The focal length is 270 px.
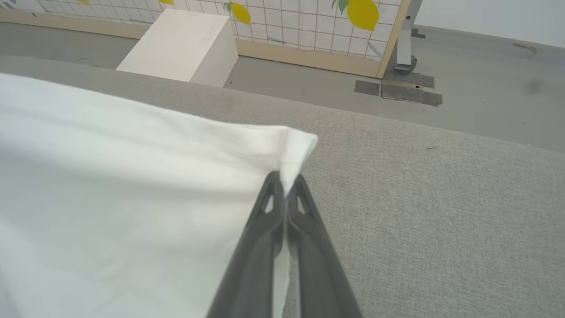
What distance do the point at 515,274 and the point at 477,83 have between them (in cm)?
74.4

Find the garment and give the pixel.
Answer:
(91, 203)

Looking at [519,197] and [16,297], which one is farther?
[519,197]

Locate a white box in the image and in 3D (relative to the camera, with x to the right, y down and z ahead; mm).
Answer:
[184, 47], at (-271, -308, 720)

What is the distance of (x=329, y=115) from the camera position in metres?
0.329

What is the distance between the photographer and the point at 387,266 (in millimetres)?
224

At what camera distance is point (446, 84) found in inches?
30.64

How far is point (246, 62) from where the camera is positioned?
87.7cm

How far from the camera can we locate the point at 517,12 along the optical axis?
711 millimetres

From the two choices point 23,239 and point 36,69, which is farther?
point 36,69

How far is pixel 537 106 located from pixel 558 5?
0.268 metres

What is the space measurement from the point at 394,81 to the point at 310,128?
0.601 meters

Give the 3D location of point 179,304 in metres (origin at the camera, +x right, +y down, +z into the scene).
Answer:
(-0.077, 0.109, 0.197)

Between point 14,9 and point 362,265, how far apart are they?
158.3 cm

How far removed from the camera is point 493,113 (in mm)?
720

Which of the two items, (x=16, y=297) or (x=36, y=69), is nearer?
(x=16, y=297)

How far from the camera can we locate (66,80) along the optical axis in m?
0.367

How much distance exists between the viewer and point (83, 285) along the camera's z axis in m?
0.206

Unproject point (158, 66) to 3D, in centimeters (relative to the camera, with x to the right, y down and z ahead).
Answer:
(-32.7, -24.5, 68.9)
